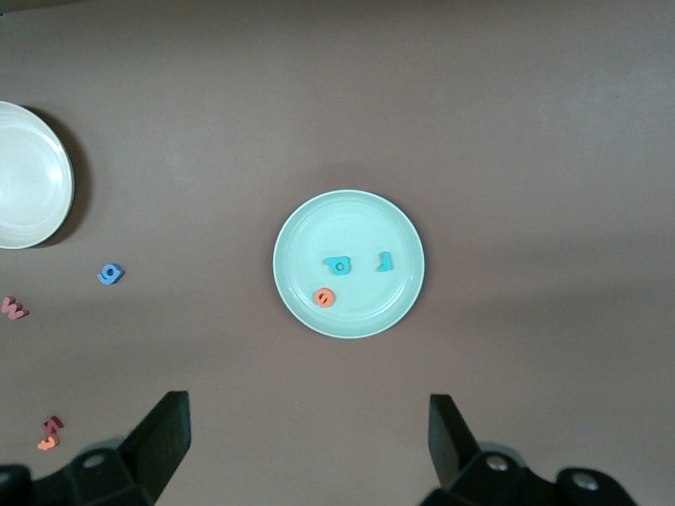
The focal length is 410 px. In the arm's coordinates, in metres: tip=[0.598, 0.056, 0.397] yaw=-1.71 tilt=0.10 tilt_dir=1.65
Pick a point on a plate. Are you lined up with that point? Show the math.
Plate: pixel (348, 263)
Spot straight below the gripper: (357, 258)
Error right in the image: about -0.011 m
Error up in the image: about -0.006 m
Image right, in the arm's axes = (cos(yaw), sin(yaw)) = (cos(-1.71), sin(-1.71)) = (-0.139, -0.990)
Image up, in the arm's axes = (-sin(yaw), cos(yaw)) = (0.990, -0.139)
Move = error right * image right + error up * image up = -0.011 * (-0.139, -0.990) + (-0.006) * (0.990, -0.139) = (-0.004, 0.012) m
Goal = tip + move = (0.598, 0.056) + (-0.004, 0.012) = (0.594, 0.068) m
Distance to move = sqrt((-0.004)^2 + 0.012^2) = 0.013 m
Lined up (within 0.02 m)? 0.013 < 0.02, so yes
